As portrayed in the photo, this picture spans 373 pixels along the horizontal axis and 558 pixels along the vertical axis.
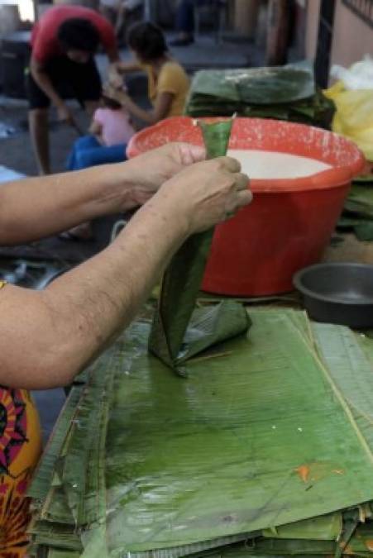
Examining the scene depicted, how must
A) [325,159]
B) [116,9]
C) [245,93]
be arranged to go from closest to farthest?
[325,159]
[245,93]
[116,9]

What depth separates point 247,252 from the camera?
2043 millimetres

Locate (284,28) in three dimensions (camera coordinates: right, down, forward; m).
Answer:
(0.88, -2.27, 6.76)

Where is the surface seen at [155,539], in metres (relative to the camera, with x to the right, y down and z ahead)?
(-0.05, 0.43, 1.22)

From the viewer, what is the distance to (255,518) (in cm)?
124

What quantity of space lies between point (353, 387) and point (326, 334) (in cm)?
24

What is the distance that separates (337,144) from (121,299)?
1211mm

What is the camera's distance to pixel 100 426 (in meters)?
1.49

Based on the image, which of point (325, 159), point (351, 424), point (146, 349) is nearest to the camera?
point (351, 424)

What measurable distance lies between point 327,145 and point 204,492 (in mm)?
1276

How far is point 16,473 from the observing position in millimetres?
1499

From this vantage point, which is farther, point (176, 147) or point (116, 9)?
point (116, 9)

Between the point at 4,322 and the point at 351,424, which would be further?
the point at 351,424

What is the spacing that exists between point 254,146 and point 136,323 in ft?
2.41

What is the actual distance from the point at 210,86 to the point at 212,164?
5.71 ft

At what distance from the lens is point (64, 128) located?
27.6ft

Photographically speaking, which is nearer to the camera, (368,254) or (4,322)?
(4,322)

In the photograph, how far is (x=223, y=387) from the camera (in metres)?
1.62

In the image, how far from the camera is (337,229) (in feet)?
8.47

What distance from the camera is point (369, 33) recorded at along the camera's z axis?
4777mm

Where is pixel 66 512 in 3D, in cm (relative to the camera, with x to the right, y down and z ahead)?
(-21, 41, 130)

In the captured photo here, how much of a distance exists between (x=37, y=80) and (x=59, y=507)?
206 inches

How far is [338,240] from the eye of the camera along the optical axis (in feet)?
8.16
